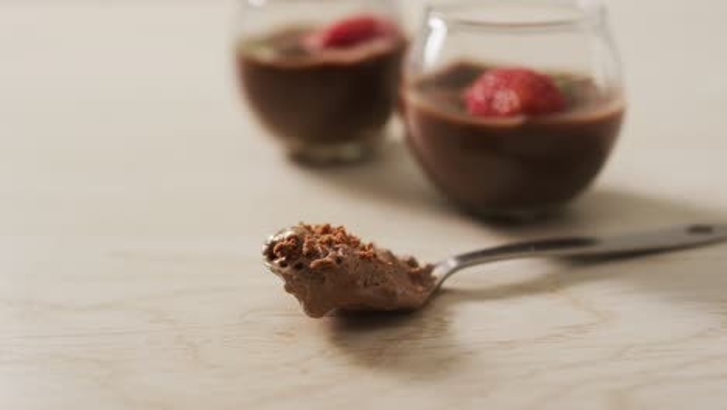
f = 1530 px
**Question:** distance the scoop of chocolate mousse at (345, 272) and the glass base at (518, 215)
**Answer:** ~9.8 centimeters.

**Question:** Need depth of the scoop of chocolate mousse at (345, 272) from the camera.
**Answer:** ~42.8 centimeters.

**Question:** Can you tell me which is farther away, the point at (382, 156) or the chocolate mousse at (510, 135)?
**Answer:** The point at (382, 156).

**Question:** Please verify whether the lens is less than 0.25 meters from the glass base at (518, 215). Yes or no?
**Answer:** No.

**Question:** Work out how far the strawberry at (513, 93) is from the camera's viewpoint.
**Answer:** ~48.1 centimeters.

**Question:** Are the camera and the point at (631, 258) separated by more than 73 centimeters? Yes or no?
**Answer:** No.

